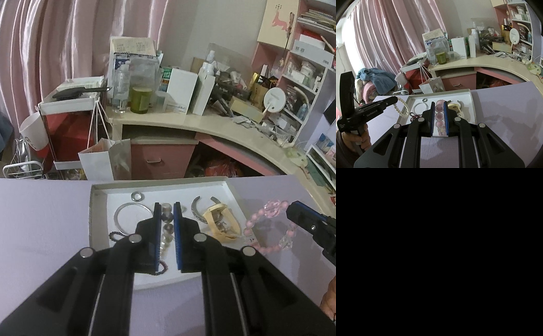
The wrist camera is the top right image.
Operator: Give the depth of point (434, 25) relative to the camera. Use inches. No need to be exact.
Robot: About 29 inches.
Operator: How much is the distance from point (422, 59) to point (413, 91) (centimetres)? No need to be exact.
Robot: ~35 centimetres
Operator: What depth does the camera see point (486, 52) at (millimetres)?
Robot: 622 millimetres.
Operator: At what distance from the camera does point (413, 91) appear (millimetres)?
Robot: 790 millimetres.
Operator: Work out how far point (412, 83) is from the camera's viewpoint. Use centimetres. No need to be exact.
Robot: The camera is 74 centimetres from point (412, 83).
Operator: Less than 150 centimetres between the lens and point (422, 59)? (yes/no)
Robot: yes
